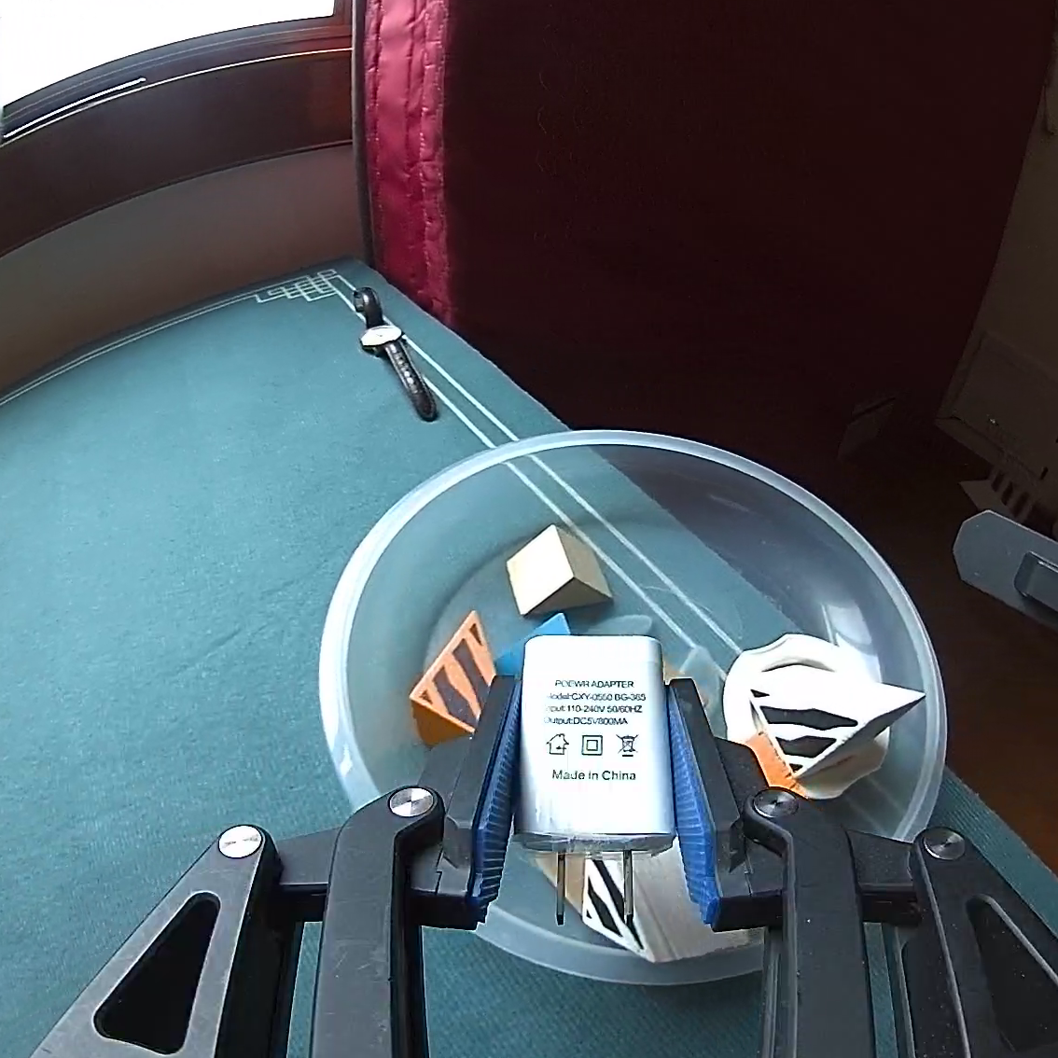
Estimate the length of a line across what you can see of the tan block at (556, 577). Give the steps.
Actual size: about 3.5 cm
Endpoints: (543, 531), (566, 610)
Apparent size = sqrt((566 - 543)^2 + (610 - 531)^2) = 82 px
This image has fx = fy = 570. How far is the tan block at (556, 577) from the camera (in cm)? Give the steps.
Depth = focal length * actual size / apparent size = 570 * 3.5 / 82 = 24.3 cm
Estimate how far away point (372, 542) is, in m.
0.209
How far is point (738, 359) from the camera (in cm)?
62.2
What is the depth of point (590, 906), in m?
0.134
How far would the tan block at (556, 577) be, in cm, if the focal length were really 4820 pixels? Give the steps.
Depth = focal length * actual size / apparent size = 4820 * 3.5 / 82 = 205.7 cm
